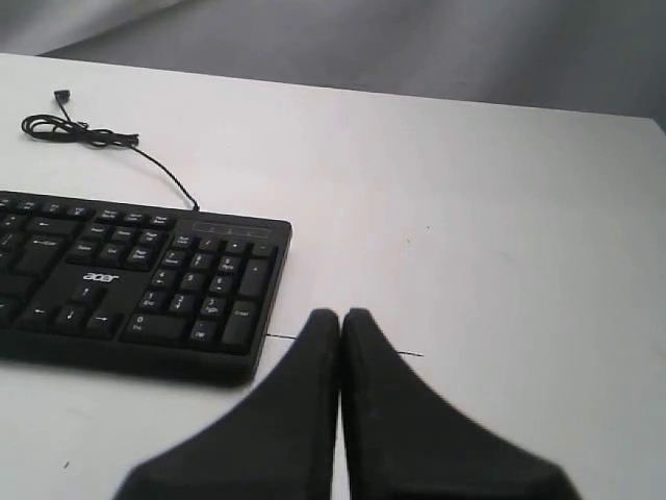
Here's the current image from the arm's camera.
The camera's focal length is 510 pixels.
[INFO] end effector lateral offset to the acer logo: 15.6 centimetres to the left
